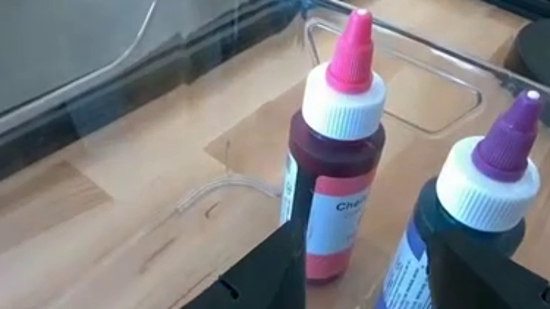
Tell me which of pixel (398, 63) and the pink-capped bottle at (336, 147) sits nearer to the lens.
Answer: The pink-capped bottle at (336, 147)
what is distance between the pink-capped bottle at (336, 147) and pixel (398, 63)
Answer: 0.229 m
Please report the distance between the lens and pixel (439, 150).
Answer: 0.289 m
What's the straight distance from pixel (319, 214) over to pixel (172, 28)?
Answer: 0.215 m
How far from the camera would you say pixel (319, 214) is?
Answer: 0.178 m
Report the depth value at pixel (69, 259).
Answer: 0.219 m
